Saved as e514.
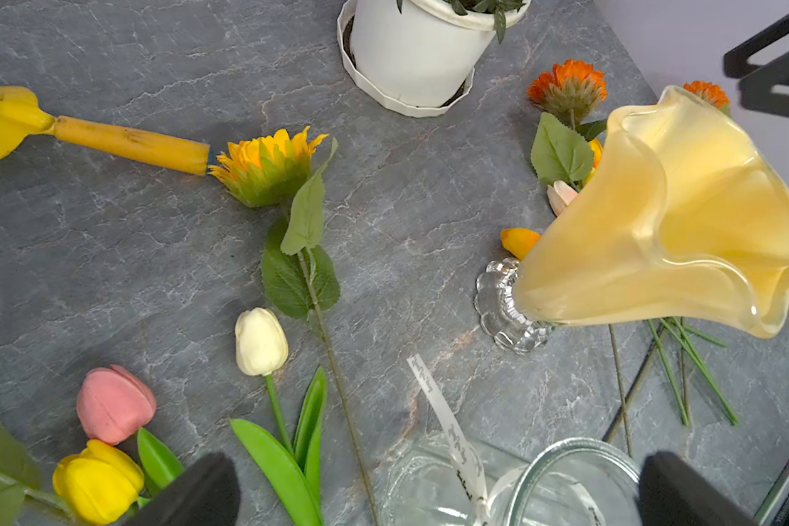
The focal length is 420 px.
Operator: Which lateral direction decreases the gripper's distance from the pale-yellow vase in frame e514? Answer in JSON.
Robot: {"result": "right"}
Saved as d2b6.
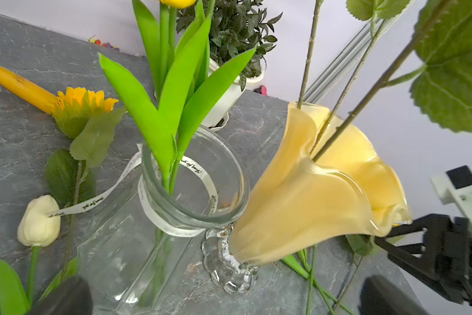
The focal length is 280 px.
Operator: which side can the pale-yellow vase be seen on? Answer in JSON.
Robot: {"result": "right"}
